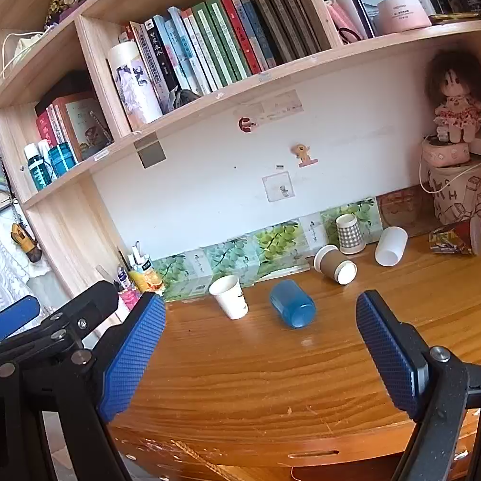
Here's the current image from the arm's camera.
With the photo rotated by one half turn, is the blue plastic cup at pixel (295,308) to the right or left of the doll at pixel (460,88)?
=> right
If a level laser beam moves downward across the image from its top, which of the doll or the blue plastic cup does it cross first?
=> the doll
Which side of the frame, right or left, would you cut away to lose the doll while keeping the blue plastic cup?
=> right
